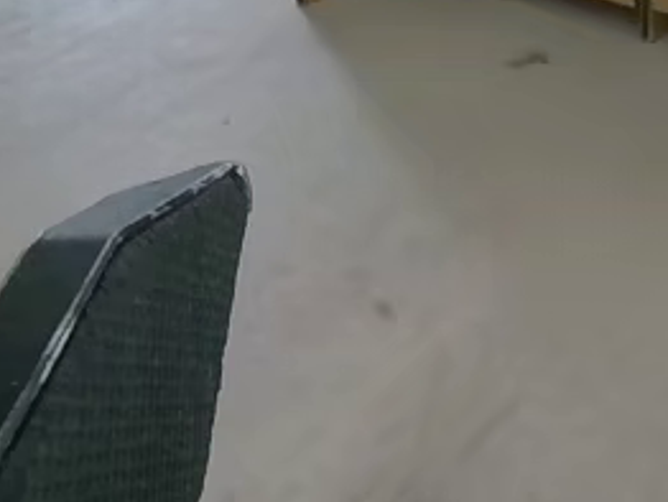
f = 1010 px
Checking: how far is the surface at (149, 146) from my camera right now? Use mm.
226 mm.

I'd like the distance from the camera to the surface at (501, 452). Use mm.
146 mm.

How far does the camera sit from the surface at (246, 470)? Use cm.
15.7 cm.

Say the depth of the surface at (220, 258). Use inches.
3.8 in.

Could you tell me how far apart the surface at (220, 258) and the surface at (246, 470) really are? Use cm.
6.8 cm.

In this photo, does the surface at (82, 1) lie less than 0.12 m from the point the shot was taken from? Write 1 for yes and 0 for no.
0

